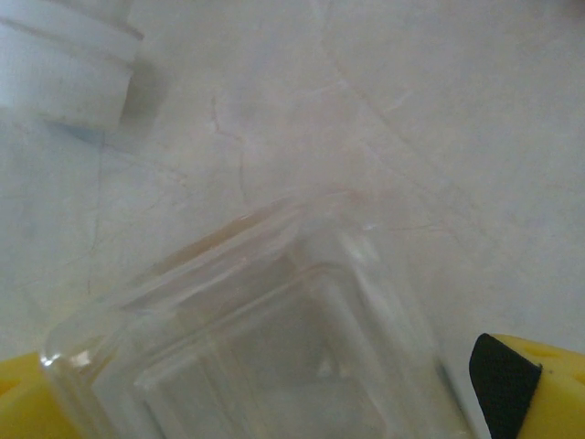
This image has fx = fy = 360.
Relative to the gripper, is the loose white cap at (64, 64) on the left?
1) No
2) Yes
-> 2) Yes
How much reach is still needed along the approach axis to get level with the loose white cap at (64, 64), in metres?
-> 0.008 metres
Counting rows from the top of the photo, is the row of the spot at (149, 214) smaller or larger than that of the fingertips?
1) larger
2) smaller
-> 2) smaller
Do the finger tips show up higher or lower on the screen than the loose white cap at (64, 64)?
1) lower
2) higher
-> 1) lower
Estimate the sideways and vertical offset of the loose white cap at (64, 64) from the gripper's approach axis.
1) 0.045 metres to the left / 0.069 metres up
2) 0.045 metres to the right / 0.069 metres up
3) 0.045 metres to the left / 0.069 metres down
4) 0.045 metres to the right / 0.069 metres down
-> 1) 0.045 metres to the left / 0.069 metres up
